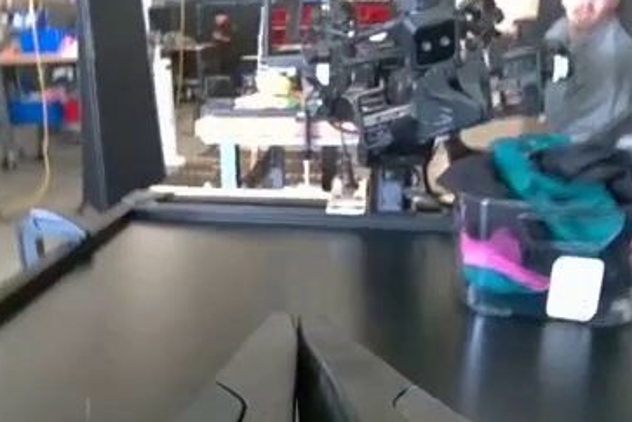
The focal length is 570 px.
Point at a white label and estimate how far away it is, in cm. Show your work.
Position in the image: (578, 271)
Opposite edges: (570, 320), (579, 256)
Size in pixels = sqrt((579 - 570)**2 + (320 - 256)**2) = 65 px
True size ~ 5.8 cm
Distance = focal length * true size / size in pixels = 570 * 5.8 / 65 = 50.9 cm
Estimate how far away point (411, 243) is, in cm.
68.9
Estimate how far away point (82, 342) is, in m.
0.491
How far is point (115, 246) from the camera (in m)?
0.725
